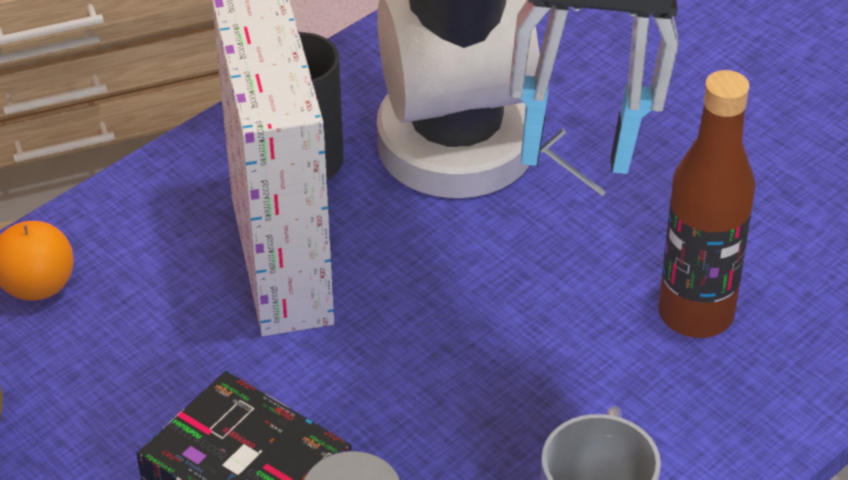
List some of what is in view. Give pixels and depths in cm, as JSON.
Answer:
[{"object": "box", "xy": [275, 163], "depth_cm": 140.3}, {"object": "hex key", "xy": [545, 149], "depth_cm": 128.2}]

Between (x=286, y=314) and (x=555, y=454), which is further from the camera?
(x=286, y=314)

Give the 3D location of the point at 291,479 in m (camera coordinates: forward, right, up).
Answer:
(1.319, -0.088, -0.160)

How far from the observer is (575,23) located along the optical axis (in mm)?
1794

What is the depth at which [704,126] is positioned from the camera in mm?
1400

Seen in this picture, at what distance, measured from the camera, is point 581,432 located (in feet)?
4.376

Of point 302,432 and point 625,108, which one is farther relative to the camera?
point 302,432

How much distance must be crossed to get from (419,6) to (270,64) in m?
0.166

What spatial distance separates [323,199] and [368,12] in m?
1.802

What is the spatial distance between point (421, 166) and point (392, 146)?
0.108 feet

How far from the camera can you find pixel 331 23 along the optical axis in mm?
3188

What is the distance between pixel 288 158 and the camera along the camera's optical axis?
1.402 meters

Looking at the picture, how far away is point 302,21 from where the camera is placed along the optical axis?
3.192 metres

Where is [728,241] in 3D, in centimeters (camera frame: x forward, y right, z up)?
(145.1, 22.3, -0.1)

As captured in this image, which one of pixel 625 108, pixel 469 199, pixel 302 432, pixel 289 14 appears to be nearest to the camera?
pixel 625 108

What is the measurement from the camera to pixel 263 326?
1.518 meters

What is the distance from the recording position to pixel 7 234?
1.529m

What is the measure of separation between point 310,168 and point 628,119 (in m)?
0.263
